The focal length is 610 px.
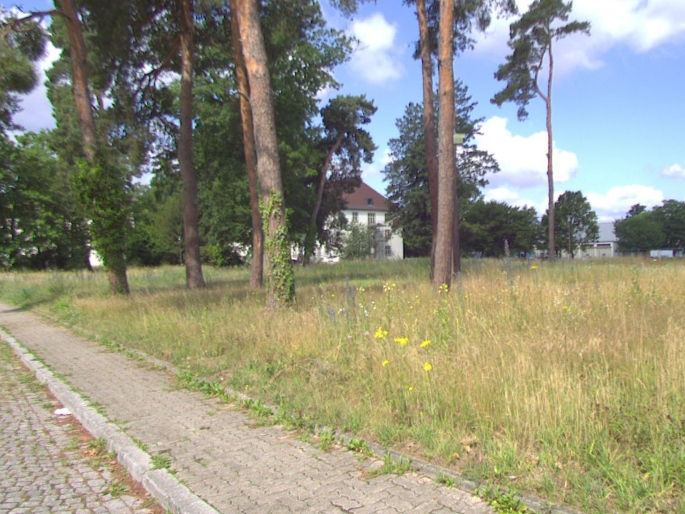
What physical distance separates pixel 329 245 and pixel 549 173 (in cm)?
2564

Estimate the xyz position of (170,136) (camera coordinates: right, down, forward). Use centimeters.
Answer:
(-776, -536, 2888)

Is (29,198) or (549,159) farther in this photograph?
(29,198)

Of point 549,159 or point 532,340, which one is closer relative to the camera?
point 532,340

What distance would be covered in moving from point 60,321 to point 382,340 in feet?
38.4

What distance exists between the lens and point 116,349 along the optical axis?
35.2 ft

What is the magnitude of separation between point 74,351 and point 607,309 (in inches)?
339

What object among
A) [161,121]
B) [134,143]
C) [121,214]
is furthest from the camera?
[161,121]

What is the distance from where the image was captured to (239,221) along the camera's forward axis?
56.6m

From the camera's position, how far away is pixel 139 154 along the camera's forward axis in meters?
27.3

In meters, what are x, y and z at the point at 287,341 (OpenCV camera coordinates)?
(-0.66, 1.01, 7.69)

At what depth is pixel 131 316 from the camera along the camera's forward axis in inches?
549

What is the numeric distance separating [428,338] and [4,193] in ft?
219

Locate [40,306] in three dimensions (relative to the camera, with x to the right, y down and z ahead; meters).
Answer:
(-9.92, 1.60, 21.43)

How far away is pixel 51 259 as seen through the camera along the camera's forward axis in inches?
2757

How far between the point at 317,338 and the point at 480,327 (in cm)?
204

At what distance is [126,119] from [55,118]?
19.0m

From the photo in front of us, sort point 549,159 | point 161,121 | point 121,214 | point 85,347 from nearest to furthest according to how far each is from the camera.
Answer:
point 85,347 → point 121,214 → point 161,121 → point 549,159

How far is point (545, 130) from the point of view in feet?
158

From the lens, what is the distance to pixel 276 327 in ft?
32.2

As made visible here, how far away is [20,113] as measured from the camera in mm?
21633

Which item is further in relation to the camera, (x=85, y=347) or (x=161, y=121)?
(x=161, y=121)

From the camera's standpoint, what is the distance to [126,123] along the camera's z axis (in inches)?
1089
